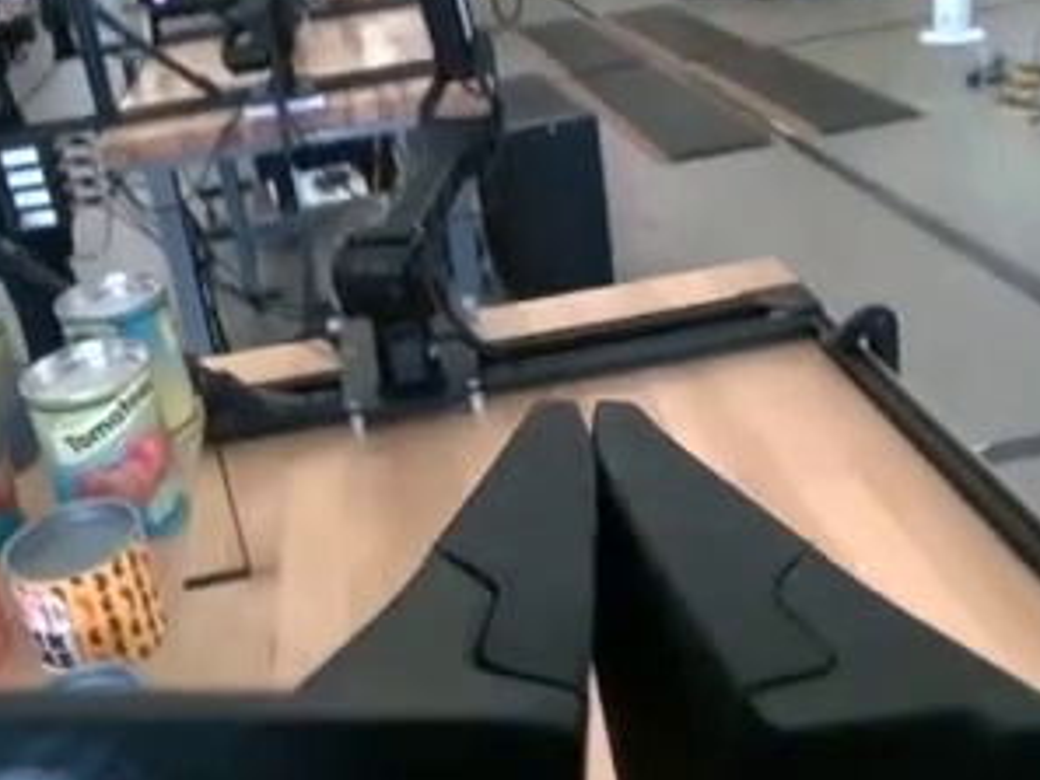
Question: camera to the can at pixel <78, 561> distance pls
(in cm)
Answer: 50.2 cm.

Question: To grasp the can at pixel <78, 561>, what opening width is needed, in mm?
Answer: 60 mm.

